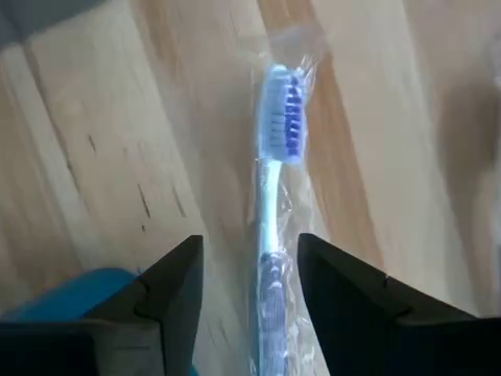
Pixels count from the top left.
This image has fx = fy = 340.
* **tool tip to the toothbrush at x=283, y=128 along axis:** 24 millimeters.
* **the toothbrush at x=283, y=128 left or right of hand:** Right.
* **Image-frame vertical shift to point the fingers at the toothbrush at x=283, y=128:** Up.
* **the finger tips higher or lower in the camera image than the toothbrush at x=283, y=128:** Lower.
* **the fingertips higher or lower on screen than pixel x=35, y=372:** Higher.
